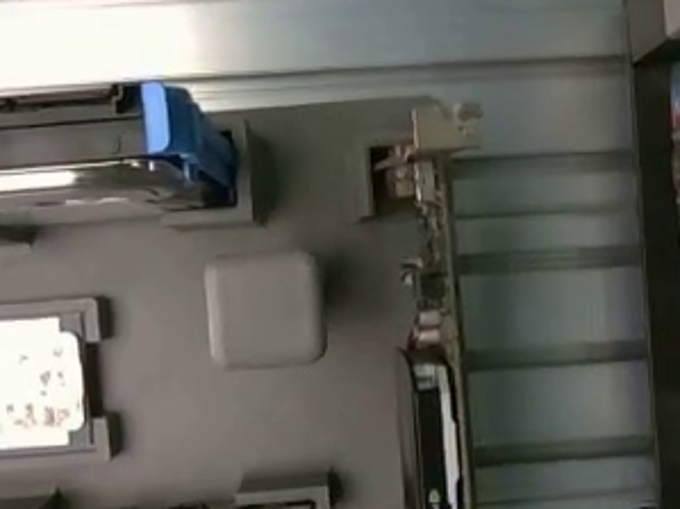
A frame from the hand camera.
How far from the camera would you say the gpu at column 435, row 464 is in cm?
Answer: 29.1 cm
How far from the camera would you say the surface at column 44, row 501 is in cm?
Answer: 35.5 cm
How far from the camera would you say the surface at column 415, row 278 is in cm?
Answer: 31.3 cm
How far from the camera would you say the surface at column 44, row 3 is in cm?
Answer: 37.7 cm
